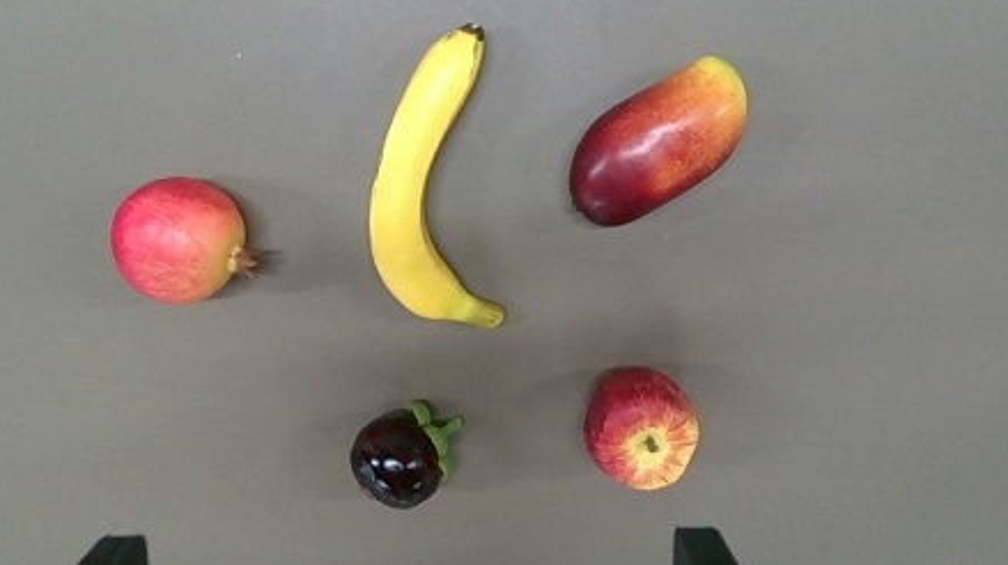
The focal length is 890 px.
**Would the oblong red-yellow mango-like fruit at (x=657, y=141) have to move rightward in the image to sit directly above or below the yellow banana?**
no

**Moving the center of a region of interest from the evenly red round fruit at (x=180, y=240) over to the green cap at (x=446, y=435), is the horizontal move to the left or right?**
right

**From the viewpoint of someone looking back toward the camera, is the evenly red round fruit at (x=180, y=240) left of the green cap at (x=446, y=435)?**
no

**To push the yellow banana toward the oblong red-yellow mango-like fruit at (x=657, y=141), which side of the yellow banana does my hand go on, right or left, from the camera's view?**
left

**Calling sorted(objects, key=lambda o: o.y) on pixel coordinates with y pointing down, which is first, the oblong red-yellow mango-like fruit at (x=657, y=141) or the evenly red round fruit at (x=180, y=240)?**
the oblong red-yellow mango-like fruit

